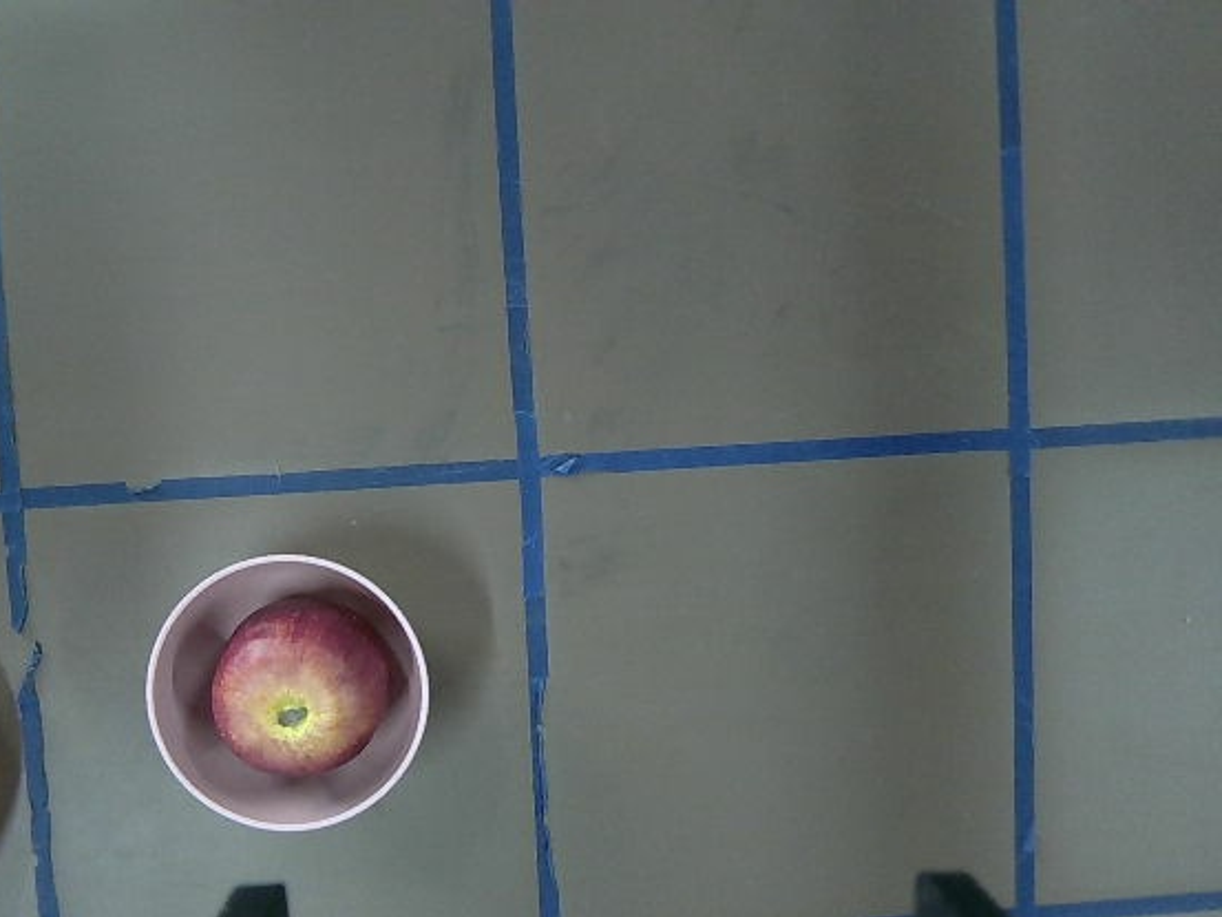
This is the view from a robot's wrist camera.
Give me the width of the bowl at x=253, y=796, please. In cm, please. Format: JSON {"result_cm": 12.0}
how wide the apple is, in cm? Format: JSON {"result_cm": 7.2}
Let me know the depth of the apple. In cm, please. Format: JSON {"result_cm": 42.4}
